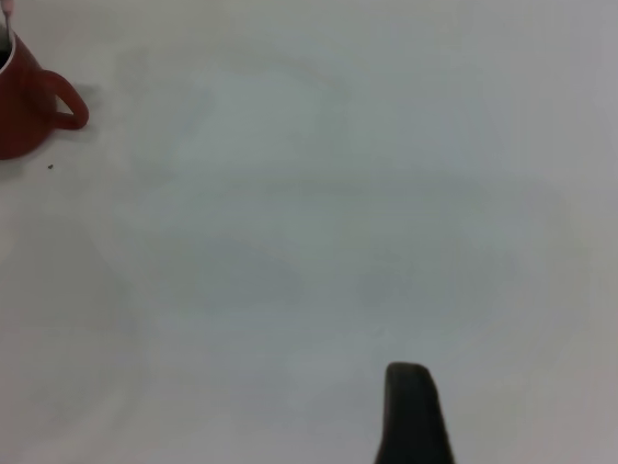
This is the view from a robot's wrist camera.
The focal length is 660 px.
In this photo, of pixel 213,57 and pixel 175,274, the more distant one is pixel 213,57.
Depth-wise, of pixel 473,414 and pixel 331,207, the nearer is pixel 473,414.
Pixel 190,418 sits 18.9 inches from the camera.
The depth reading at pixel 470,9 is 26.3 inches.
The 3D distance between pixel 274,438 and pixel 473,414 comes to 5.6 inches.
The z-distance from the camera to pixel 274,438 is 18.7 inches.
